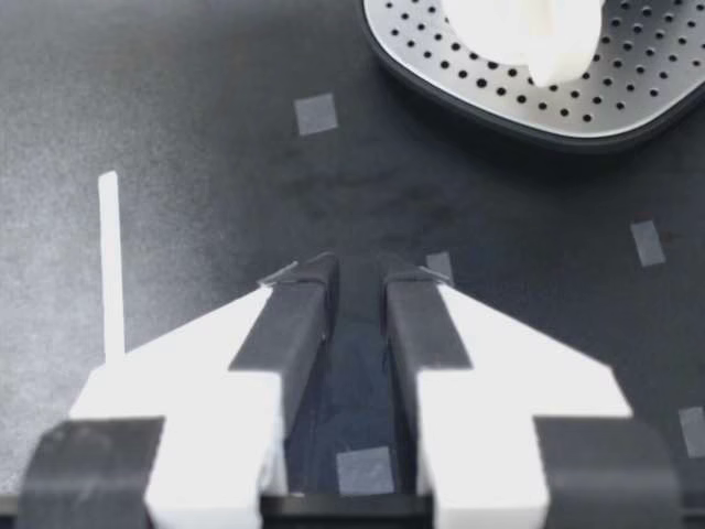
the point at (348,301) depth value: 31.5 cm
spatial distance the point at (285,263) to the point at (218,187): 5.2 cm
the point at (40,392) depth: 32.6 cm
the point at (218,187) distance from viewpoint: 33.8 cm
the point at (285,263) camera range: 32.3 cm
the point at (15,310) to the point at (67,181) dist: 6.8 cm
